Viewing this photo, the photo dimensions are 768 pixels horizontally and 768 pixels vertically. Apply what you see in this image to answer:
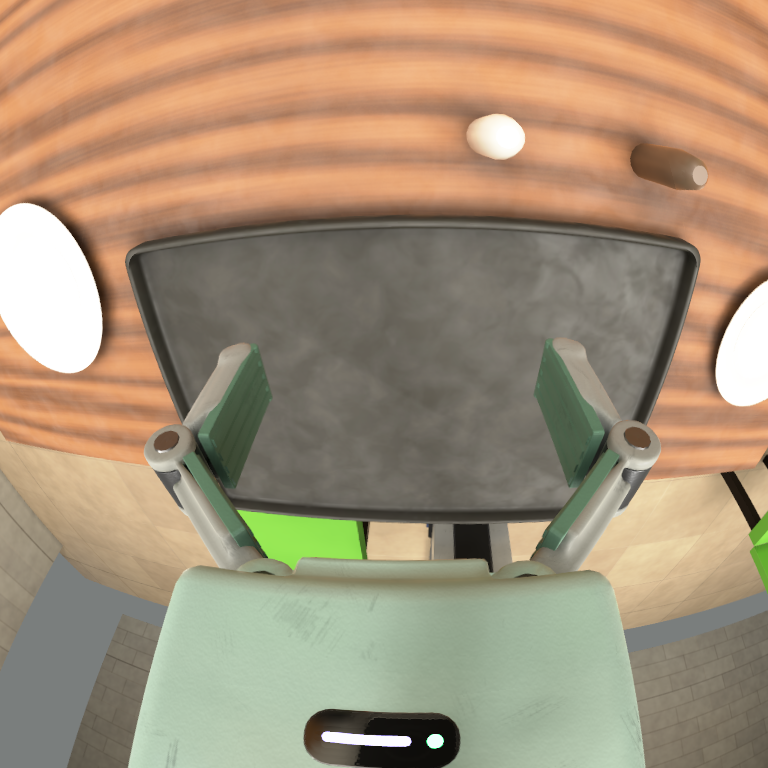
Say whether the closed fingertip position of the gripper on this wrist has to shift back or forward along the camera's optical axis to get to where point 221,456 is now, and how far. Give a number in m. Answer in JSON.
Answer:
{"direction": "back", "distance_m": 0.032}

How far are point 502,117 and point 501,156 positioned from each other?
2.9cm

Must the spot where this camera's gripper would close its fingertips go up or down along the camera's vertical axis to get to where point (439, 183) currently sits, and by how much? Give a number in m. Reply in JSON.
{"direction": "up", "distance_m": 0.172}

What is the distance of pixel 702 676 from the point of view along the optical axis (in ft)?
9.270

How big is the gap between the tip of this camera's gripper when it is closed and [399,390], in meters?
0.312

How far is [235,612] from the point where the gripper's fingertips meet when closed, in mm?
99

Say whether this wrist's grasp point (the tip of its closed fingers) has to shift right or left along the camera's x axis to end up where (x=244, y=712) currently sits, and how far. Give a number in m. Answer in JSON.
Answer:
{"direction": "left", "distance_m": 0.024}

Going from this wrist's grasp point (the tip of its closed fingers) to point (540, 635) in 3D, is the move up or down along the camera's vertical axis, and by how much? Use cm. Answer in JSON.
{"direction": "down", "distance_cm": 4.0}

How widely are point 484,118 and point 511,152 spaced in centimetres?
3.8

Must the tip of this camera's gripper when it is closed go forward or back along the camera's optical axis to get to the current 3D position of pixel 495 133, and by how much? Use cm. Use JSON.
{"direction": "forward", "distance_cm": 8.3}

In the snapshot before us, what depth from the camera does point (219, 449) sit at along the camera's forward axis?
104mm

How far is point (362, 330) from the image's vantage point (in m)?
0.407

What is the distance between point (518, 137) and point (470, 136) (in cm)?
6.7

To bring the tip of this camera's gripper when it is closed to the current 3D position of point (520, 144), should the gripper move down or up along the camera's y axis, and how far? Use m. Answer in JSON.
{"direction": "up", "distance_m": 0.153}

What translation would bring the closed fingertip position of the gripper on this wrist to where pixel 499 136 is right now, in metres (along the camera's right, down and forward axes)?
(0.070, -0.156, 0.083)

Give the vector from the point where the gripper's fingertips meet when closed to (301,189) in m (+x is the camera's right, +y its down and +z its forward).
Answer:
(-0.082, -0.173, 0.197)

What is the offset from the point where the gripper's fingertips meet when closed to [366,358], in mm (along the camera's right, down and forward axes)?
(-25, -21, 290)

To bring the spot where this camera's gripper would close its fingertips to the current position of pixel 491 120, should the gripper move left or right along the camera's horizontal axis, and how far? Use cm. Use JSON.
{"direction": "right", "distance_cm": 6.7}

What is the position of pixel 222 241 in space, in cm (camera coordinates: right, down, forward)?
(-16.1, -14.2, 35.9)

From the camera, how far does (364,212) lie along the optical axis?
0.343 meters
